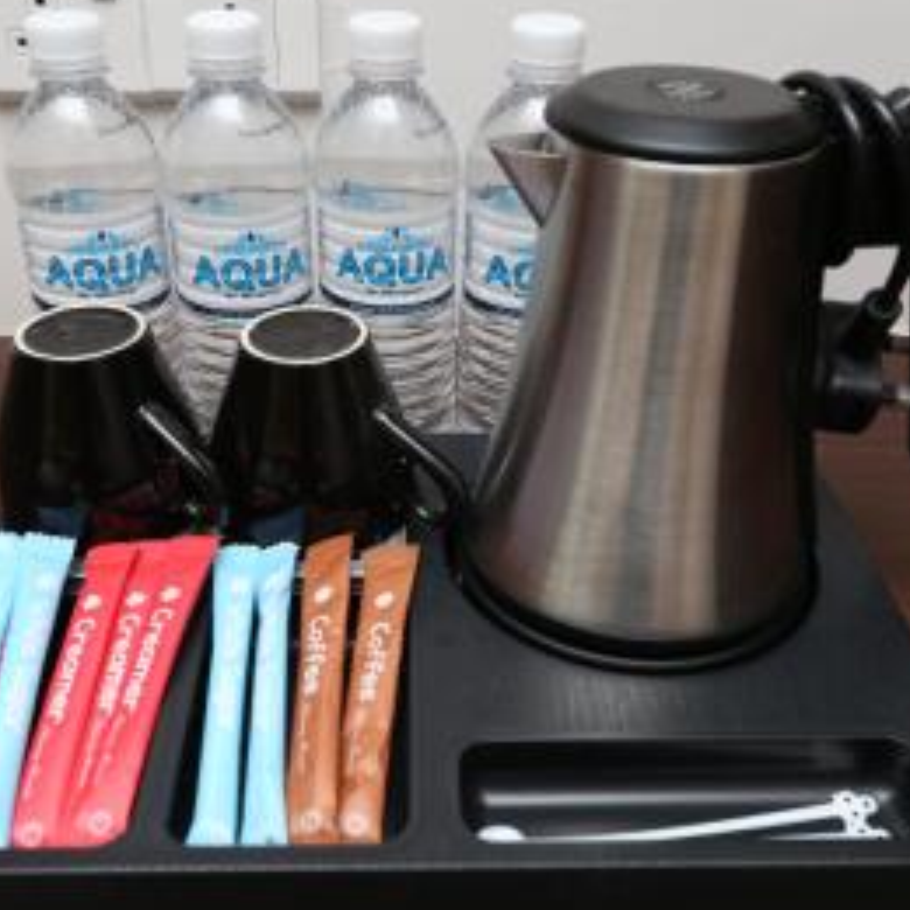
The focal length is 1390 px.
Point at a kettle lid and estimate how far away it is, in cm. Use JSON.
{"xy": [684, 117], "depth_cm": 41.5}
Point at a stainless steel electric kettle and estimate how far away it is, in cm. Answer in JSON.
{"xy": [726, 348], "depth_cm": 43.7}
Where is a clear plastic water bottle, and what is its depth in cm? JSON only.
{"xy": [393, 211], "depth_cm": 58.2}
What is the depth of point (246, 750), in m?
0.449
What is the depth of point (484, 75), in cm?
71.6
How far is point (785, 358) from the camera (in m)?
0.451
